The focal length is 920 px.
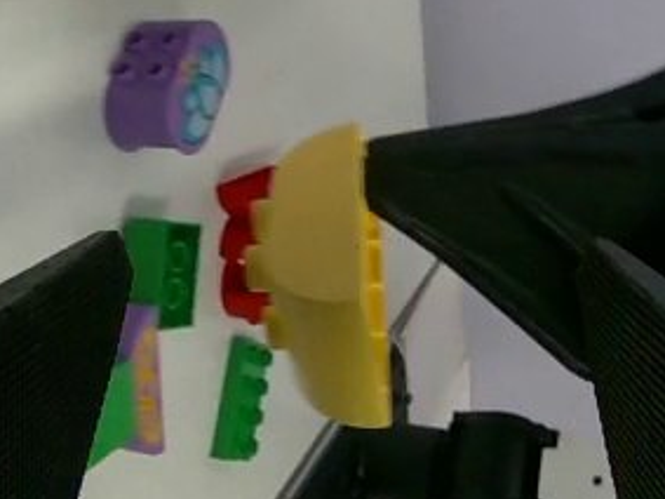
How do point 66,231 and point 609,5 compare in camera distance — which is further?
point 609,5

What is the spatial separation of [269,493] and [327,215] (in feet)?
1.365

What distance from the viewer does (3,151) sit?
0.337 metres

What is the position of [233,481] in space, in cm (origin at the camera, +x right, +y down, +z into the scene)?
(-5.4, 12.7, 52.9)

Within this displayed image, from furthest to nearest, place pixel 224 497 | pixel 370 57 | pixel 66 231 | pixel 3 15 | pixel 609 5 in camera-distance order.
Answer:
pixel 609 5 → pixel 370 57 → pixel 224 497 → pixel 66 231 → pixel 3 15

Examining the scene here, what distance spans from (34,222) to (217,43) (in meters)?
0.114

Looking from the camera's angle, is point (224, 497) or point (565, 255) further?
point (224, 497)

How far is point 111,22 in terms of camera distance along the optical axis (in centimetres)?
38.7

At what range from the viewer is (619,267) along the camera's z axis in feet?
0.421

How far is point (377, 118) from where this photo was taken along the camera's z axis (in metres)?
0.703

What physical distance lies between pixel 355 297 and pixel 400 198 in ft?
0.152

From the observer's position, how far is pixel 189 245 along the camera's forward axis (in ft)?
1.397

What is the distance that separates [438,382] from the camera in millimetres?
880

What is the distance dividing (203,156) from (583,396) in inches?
23.79

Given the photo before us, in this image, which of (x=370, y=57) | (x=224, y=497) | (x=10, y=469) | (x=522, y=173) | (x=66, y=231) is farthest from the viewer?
(x=370, y=57)

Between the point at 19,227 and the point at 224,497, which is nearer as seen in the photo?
the point at 19,227

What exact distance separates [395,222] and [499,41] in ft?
2.062

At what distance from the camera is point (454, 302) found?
91.7 cm

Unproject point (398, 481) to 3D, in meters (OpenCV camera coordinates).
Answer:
(0.047, 0.160, 0.663)

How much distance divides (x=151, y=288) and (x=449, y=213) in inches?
8.53

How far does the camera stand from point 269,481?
0.572 metres

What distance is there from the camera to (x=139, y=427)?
38.1cm

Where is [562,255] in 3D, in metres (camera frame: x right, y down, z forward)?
(0.055, 0.001, 0.219)
